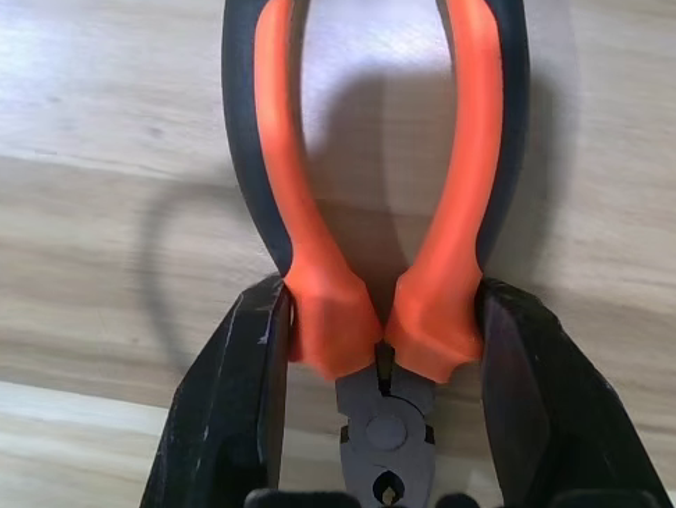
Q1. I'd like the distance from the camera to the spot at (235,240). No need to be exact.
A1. Roughly 0.13 meters.

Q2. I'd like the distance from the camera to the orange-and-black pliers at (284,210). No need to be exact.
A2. Roughly 0.10 meters.

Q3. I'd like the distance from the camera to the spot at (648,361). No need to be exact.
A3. Roughly 0.12 meters.

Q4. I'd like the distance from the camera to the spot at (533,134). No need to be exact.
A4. Roughly 0.12 meters.

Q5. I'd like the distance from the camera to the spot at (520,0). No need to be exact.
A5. Roughly 0.10 meters.

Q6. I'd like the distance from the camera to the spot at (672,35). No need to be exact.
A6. Roughly 0.11 meters.

